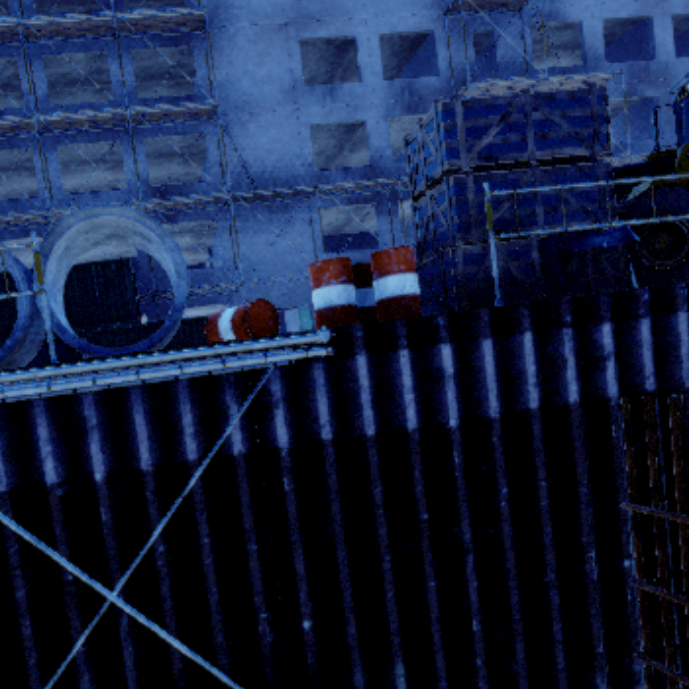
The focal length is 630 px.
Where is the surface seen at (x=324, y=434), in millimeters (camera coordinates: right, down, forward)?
(-246, 1031, 6943)

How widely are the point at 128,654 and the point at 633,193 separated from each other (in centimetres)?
1333

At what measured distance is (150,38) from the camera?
30677mm

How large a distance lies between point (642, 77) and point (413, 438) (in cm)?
3685

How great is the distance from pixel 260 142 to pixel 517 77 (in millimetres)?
12612

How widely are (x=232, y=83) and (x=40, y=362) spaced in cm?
1651

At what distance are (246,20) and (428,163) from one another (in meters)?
26.8

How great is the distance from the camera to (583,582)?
7.73 m

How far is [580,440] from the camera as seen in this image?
7.83 meters

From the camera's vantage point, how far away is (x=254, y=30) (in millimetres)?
32169

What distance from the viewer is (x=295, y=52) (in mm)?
32665

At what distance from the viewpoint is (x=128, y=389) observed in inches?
251

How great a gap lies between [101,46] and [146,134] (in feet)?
14.2

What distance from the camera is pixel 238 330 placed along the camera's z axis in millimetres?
7899

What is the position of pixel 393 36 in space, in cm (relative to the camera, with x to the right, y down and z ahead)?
(208, -1527, 3559)

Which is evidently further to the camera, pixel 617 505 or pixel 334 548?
pixel 617 505

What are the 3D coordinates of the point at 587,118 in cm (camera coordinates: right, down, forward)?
(304, -281, 930)

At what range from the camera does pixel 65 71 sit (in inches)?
1251

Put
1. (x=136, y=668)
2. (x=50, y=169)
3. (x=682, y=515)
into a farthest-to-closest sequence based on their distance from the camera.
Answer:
(x=50, y=169) → (x=136, y=668) → (x=682, y=515)

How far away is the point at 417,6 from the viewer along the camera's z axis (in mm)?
34678

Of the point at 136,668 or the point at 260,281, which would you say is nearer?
the point at 136,668

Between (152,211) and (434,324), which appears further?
(152,211)

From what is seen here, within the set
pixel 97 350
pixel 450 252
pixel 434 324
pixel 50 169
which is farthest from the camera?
pixel 50 169
